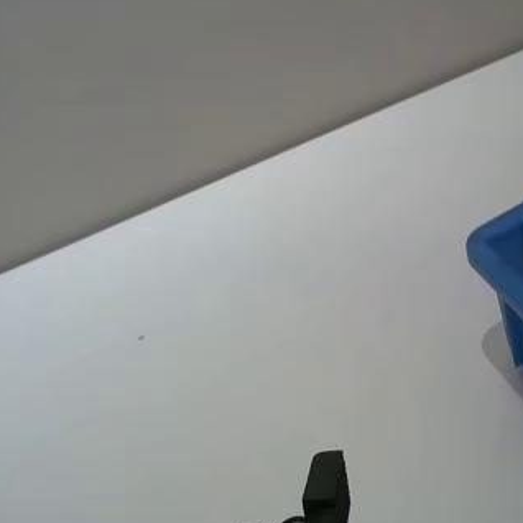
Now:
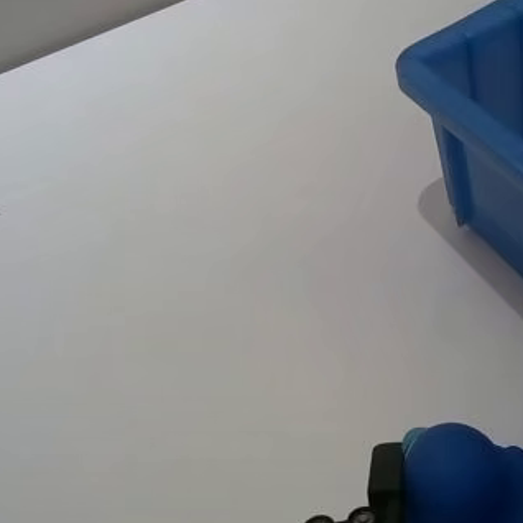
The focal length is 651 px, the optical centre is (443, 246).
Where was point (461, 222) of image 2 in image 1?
[518, 364]
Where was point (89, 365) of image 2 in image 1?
[214, 472]
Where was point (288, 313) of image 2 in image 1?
[373, 435]
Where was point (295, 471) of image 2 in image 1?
out of view
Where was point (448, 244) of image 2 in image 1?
[506, 380]
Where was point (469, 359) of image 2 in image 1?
[521, 484]
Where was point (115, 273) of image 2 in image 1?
[234, 393]
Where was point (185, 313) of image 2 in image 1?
[289, 430]
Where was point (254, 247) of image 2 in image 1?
[345, 375]
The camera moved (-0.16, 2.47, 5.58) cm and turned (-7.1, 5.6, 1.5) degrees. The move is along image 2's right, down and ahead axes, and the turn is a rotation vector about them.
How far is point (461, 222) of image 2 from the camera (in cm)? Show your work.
In image 1: (518, 364)
Lens distortion: small
Without the rotation = (518, 364) rotated by (7.1, -5.6, -1.5) degrees = (455, 280)
Shift in y = 280 - 222 = 58 px
Pixels from centre = 280 - 246 = 34 px
Depth = (focal length * move down - pixels from centre * move ahead) / shift = (651 * 2.47 - 34 * 5.58) / 58 = (1607.97 - 189.72) / 58 = 1418.25 / 58 = 24.5 cm
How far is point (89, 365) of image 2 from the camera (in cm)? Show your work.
In image 1: (214, 472)
Lens distortion: small
Without the rotation = (214, 472) rotated by (7.1, -5.6, -1.5) degrees = (154, 398)
Shift in x = 154 - 89 = 65 px
Pixels from centre = 154 - 443 = -289 px
Depth = (focal length * move right - pixels from centre * move ahead) / shift = (651 * (-0.16) - (-289) * 5.58) / 65 = (-104.16 - (-1612.62)) / 65 = 1508.46 / 65 = 23.2 cm
